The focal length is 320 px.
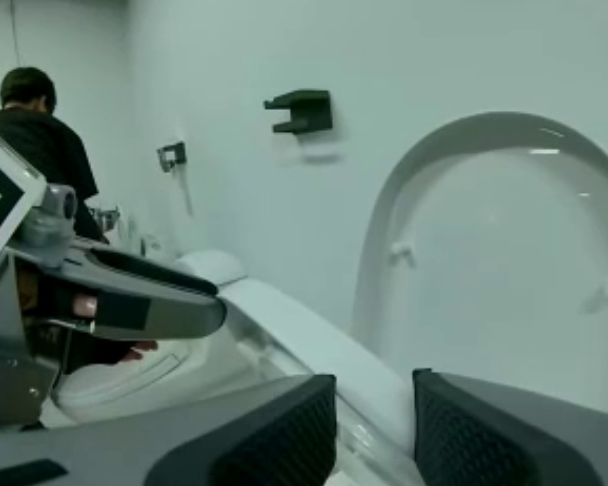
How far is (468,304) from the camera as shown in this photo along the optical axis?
0.338m

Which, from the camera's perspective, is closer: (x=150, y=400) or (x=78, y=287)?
(x=78, y=287)

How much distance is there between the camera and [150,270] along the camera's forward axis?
0.235 metres

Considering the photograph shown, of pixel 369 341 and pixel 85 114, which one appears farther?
pixel 85 114

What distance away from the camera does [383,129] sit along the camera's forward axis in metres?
0.649

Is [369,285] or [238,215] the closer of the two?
[369,285]

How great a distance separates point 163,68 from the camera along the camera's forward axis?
163.5cm

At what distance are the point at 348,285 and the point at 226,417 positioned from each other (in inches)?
32.60

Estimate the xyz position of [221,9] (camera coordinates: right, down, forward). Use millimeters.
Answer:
(-348, -870, 1046)

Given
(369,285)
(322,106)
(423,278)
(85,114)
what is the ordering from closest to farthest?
(423,278)
(369,285)
(322,106)
(85,114)

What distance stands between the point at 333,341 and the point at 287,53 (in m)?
0.908

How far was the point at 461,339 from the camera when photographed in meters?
0.348

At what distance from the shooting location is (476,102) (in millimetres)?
468

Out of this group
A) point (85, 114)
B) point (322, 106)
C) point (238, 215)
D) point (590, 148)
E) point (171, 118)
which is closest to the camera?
point (590, 148)

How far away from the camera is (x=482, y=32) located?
0.417m

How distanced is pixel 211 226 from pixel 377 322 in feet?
4.203

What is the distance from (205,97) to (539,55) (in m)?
1.275

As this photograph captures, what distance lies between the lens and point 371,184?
724 millimetres

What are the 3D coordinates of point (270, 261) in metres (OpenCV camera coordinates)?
(-0.127, 0.071, 1.211)

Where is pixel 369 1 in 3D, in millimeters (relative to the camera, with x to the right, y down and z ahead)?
(121, -528, 575)

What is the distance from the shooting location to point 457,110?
0.502m

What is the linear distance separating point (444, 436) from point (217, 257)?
1.087m

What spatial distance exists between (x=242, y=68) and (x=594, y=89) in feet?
3.371
